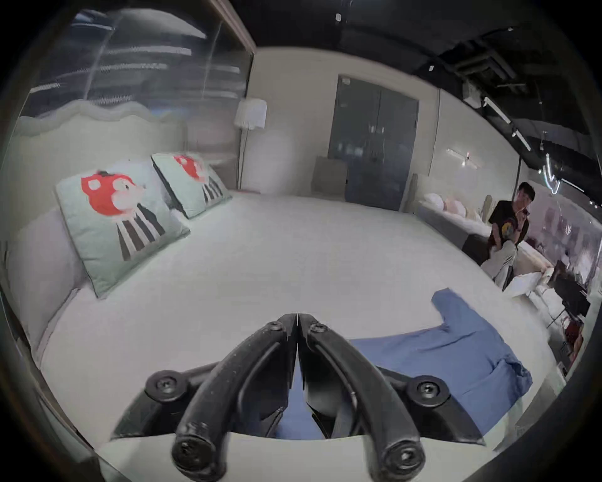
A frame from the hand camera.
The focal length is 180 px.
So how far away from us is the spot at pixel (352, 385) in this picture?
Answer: 5.0 centimeters
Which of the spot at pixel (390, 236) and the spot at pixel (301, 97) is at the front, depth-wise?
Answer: the spot at pixel (390, 236)
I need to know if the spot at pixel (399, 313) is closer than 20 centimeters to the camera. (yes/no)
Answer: no
